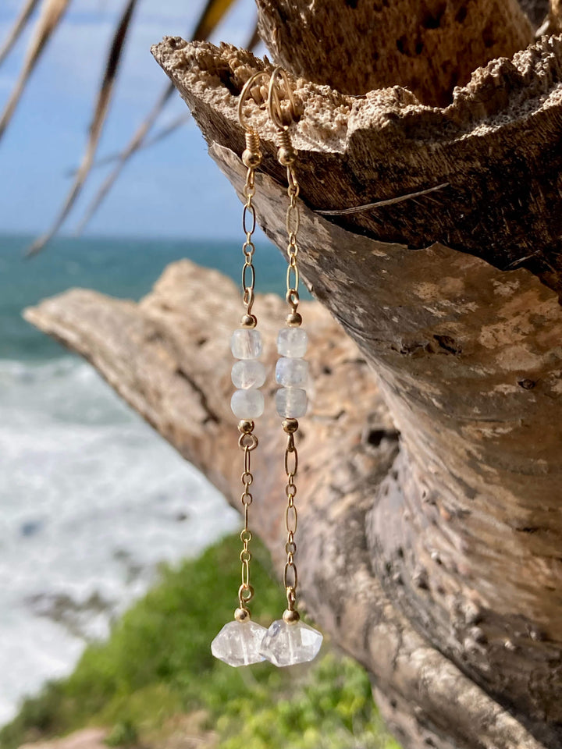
More than 10 in between the camera and the earring at pixel (288, 404)?
Answer: no
More than 2.8 in between the camera and the dangle earring pair?
Answer: yes
More than 3 in between the camera and the gold ear wire hook at pixel (277, 100)?
Answer: yes
More than 12 in between the camera and the point at (406, 65)?
Answer: no
More than 5.5 in between the camera and the point at (339, 606)?
Answer: yes
